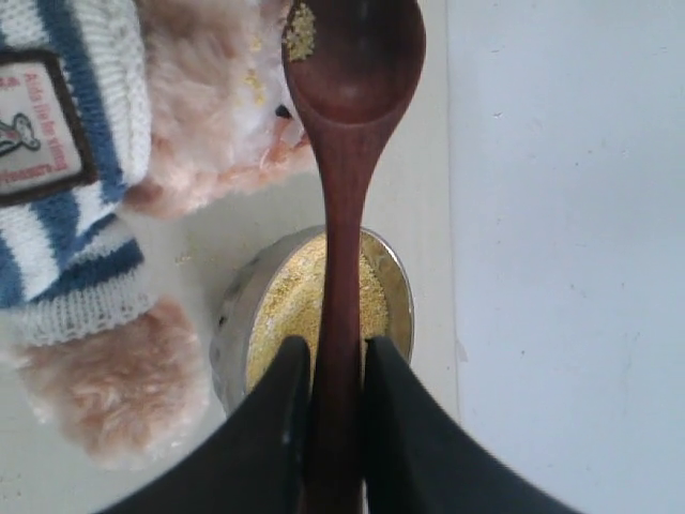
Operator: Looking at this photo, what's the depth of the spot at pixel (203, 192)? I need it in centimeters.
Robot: 18.2
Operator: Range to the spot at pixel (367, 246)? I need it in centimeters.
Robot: 31.9
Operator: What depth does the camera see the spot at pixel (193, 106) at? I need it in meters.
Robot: 0.142
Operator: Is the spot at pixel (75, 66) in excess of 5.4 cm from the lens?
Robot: Yes.
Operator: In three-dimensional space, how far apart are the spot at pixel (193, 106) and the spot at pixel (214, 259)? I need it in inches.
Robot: 6.8
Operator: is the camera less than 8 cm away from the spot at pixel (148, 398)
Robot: No.
